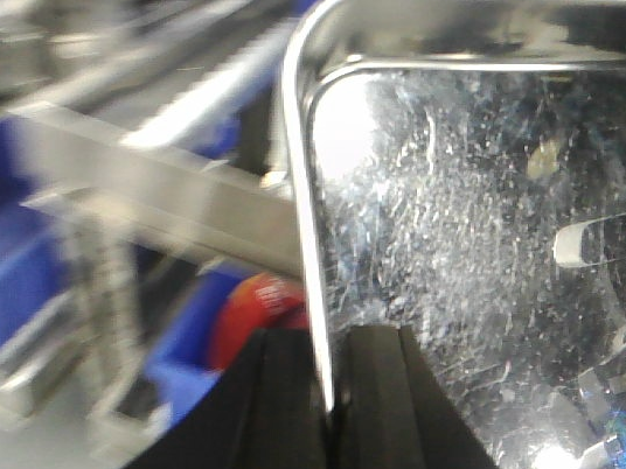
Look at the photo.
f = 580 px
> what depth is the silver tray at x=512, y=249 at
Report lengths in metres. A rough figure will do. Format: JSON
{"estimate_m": 0.16}
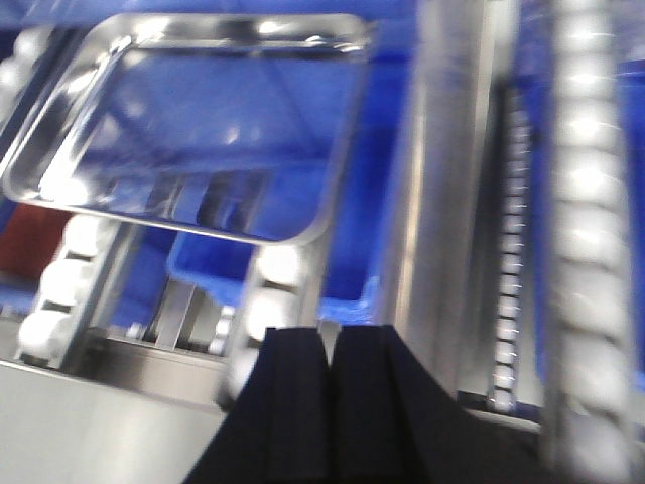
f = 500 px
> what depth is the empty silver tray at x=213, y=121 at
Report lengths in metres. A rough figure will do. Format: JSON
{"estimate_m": 0.37}
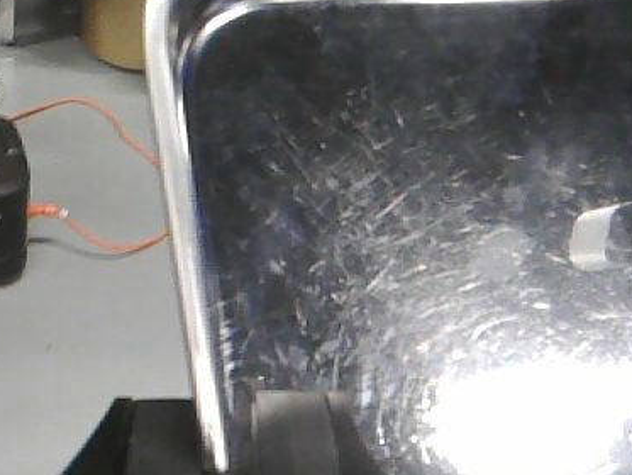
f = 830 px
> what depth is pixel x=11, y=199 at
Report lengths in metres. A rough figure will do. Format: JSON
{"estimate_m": 1.31}
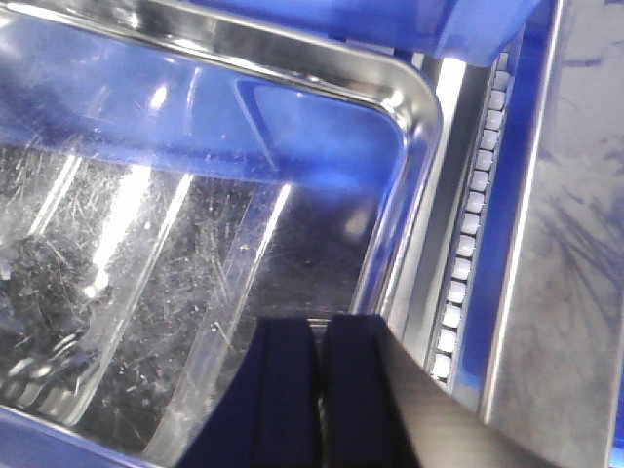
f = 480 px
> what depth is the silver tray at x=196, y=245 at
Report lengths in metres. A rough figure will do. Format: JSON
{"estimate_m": 0.21}
